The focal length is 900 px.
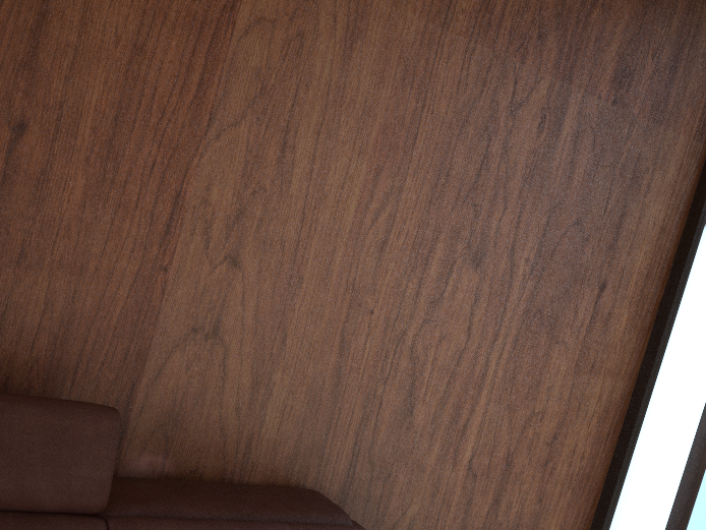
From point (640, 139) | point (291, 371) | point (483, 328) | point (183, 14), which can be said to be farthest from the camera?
point (640, 139)

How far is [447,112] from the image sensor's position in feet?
7.59

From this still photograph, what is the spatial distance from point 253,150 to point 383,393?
2.48ft

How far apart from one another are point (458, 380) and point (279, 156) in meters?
0.86

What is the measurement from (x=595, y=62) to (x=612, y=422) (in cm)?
115

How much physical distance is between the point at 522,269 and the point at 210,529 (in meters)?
1.18

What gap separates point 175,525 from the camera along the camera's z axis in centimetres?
182

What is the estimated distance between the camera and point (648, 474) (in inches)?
113

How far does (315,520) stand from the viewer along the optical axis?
209 cm

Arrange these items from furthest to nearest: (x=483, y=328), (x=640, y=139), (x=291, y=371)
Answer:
1. (x=640, y=139)
2. (x=483, y=328)
3. (x=291, y=371)

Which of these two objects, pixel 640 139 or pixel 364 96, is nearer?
pixel 364 96

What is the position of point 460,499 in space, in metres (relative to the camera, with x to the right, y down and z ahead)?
(0.31, 0.68, 2.62)

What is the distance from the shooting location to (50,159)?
1798 millimetres

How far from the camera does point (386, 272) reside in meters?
2.31

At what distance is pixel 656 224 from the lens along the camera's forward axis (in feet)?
9.32

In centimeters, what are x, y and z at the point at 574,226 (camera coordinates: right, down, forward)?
(64, -11, 265)

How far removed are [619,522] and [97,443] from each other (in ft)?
6.09

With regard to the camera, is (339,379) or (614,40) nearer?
(339,379)

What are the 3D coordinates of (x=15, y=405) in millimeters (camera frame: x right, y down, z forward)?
(-626, 261, 1653)

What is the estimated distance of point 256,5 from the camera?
1974 millimetres

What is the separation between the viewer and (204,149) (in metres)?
1.98

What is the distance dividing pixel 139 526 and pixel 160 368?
0.38m

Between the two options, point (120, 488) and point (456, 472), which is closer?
point (120, 488)
